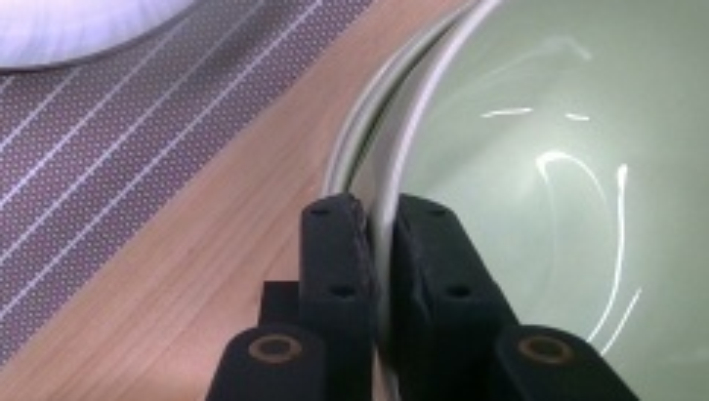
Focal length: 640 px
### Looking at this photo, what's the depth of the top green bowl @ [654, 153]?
7.7in.

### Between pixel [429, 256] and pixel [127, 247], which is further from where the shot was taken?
Pixel [127, 247].

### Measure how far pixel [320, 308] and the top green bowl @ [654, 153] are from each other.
6.0in.

